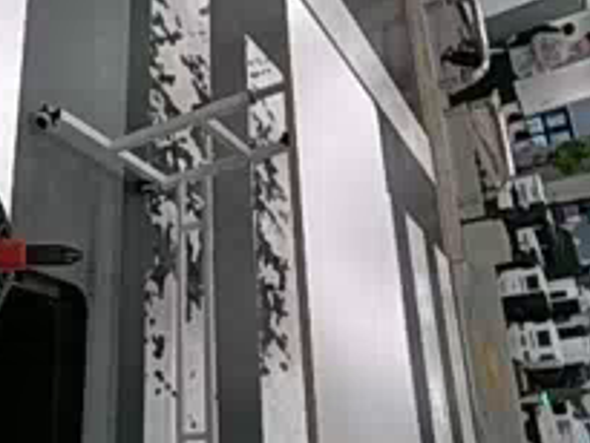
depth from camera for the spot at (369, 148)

Approximately 168.9 cm.

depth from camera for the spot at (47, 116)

Approximately 158.3 cm.

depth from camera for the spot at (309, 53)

Approximately 141.3 cm.

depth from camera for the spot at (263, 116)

Approximately 299.0 cm.

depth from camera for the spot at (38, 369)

Approximately 36.9 cm.

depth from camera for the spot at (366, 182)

Approximately 160.1 cm.

